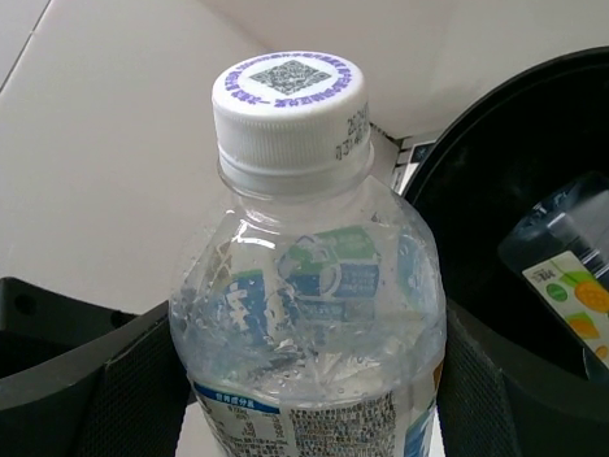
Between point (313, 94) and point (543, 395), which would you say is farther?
point (313, 94)

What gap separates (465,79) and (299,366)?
0.66 m

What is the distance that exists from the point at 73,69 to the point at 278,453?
0.65 meters

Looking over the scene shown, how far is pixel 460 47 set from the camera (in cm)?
62.9

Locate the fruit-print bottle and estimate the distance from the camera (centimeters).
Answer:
[596,303], 34.0 centimeters

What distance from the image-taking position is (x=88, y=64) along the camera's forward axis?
660 mm

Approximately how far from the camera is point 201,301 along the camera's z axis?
0.11m

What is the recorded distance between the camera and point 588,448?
0.178 feet

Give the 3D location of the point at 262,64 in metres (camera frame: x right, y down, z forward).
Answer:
(-0.008, -0.034, 0.107)

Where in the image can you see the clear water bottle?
(310,316)

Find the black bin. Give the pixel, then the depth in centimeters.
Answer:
(492, 147), 38.2 centimeters

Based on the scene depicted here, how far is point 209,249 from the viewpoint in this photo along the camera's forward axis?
0.11 metres

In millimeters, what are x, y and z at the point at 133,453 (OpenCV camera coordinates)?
(-35, 46, 103)

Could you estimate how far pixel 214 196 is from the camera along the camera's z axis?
2.467ft

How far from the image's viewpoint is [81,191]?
0.65m

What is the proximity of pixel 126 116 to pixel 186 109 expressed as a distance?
8.3 cm

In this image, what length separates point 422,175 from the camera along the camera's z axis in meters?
0.39

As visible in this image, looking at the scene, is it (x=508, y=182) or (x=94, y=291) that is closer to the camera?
(x=508, y=182)

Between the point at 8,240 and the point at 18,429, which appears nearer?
the point at 18,429

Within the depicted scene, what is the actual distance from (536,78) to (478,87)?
376 mm
